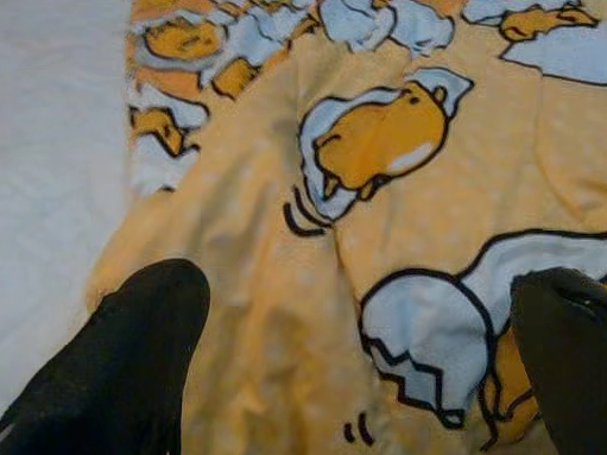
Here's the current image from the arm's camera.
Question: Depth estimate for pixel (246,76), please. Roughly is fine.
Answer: Around 21 in

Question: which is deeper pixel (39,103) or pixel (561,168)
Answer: Pixel (39,103)

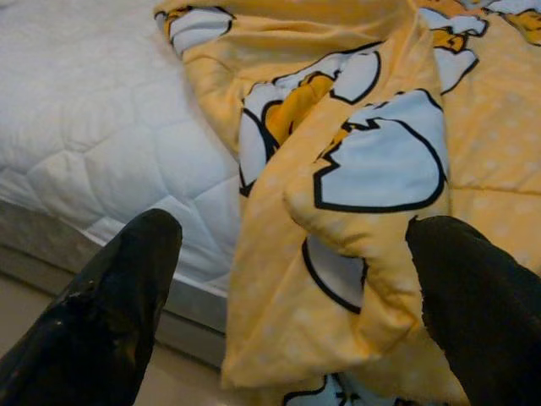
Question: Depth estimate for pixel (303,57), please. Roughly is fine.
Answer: Around 17 in

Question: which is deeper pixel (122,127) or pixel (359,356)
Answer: Pixel (122,127)

